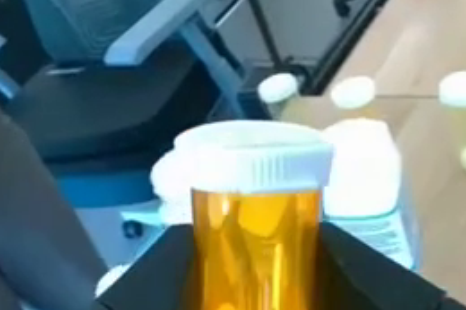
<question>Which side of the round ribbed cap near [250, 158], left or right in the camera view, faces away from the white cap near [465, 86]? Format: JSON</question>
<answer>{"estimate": "left"}</answer>
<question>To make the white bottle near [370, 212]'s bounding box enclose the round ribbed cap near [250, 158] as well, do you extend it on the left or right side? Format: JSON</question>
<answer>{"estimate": "left"}</answer>
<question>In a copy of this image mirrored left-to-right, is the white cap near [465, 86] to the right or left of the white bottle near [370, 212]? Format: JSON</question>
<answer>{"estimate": "left"}</answer>
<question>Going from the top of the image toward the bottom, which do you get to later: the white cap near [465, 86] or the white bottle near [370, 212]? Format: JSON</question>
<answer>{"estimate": "the white bottle"}</answer>
